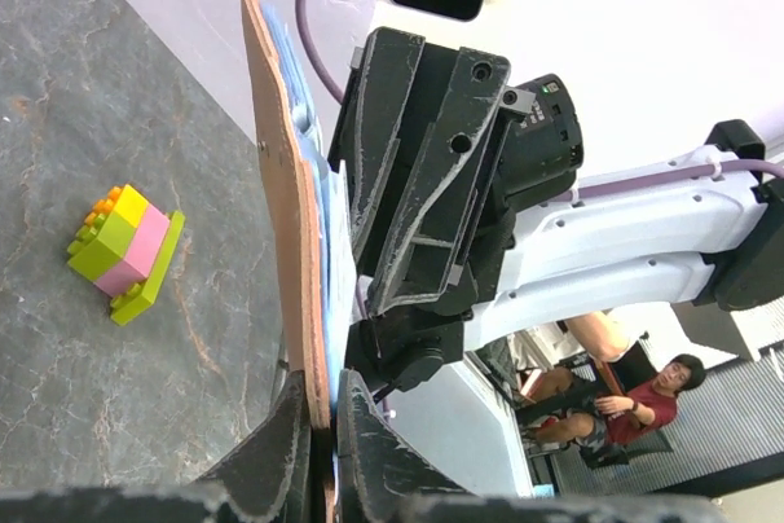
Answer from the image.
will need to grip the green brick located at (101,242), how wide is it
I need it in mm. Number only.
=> 43
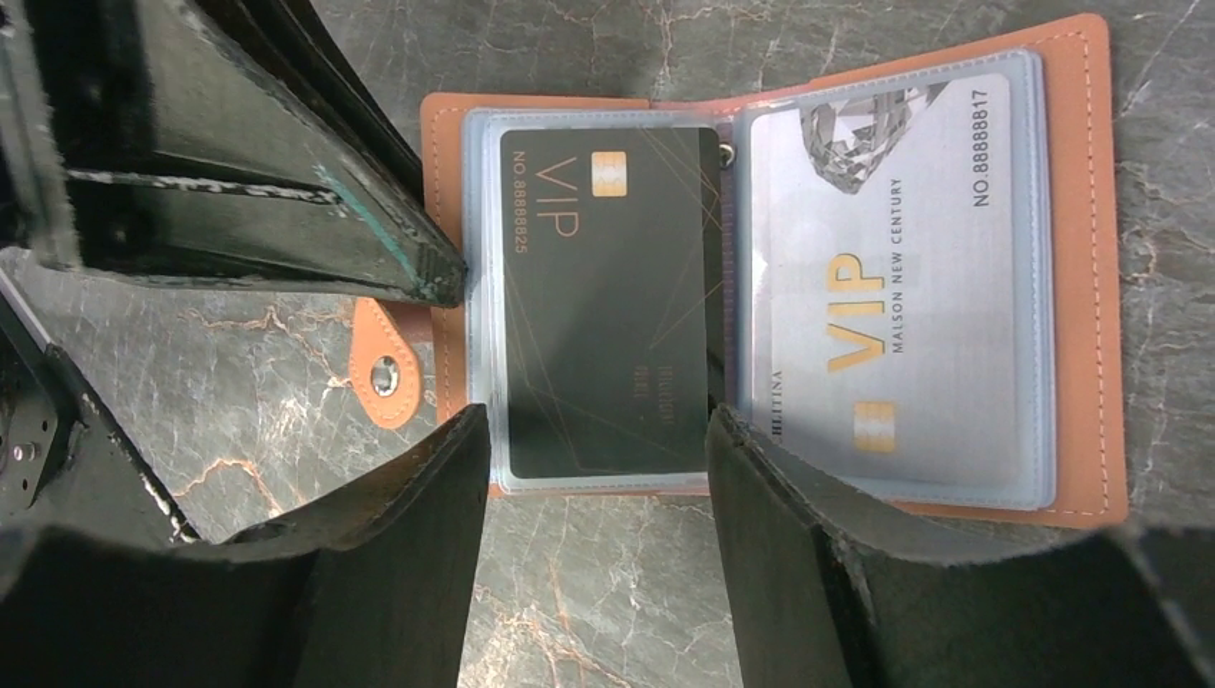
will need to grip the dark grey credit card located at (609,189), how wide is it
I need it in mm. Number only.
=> 52
